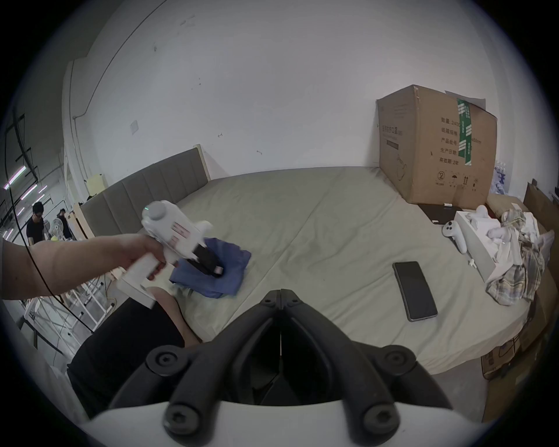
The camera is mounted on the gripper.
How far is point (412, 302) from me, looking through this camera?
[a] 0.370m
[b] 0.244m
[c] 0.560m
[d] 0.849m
b
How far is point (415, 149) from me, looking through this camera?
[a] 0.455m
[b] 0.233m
a
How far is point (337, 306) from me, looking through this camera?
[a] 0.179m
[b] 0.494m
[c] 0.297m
c
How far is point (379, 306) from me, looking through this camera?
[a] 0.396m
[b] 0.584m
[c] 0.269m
c
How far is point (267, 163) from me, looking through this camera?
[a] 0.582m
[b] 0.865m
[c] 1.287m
c
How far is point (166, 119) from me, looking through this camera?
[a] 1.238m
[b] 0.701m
a
